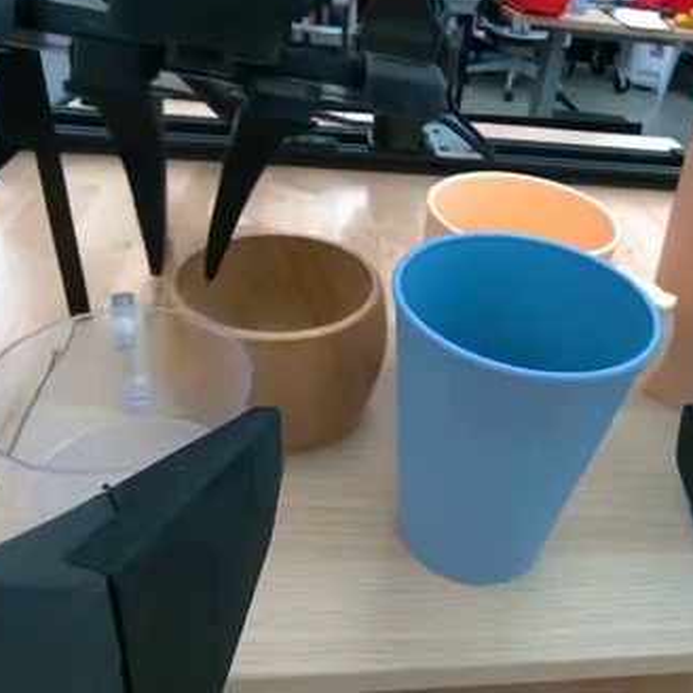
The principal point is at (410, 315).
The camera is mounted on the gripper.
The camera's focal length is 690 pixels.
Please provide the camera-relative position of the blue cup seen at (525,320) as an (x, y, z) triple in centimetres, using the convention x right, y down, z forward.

4.1, 0.2, 25.2

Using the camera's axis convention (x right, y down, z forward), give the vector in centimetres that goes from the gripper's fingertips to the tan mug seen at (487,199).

2.5, -7.5, 22.7

